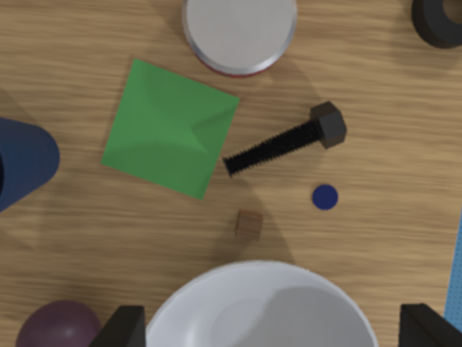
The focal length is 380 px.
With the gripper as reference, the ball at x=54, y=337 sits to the left.
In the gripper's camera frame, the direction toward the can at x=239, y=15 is up.
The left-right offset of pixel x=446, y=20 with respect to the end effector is 16 cm to the right.
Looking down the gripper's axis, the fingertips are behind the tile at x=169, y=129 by 23 cm.
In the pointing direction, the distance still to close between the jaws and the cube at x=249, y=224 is 21 cm.
